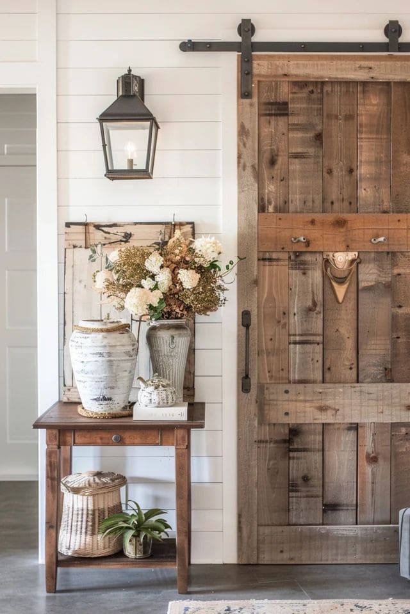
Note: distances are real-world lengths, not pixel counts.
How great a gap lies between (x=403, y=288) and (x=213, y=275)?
37.6 inches

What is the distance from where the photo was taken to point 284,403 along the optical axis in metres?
3.03

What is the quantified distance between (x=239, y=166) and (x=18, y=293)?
210 cm

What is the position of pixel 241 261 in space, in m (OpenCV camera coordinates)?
(0.18, -0.22, 3.01)

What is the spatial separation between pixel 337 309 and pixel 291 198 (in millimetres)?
578

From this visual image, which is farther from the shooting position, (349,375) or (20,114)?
(20,114)

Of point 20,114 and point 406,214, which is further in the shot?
point 20,114

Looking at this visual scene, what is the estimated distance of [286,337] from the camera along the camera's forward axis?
304cm

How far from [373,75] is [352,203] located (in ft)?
2.02

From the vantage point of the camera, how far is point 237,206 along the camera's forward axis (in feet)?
9.87

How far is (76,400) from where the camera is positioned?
9.82ft

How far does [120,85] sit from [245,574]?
233 cm

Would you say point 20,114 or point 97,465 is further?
point 20,114

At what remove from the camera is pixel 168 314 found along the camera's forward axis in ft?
9.12

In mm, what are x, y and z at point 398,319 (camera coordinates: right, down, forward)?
(936, 60, 3049)

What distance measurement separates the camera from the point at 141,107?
9.23 ft

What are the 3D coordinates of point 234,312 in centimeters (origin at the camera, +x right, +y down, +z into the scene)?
(14, 3, 302)

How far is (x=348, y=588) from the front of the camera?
9.05 feet

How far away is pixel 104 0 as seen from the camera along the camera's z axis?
9.89 feet

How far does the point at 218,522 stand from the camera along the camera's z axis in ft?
9.96

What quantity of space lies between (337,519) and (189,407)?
3.01 feet
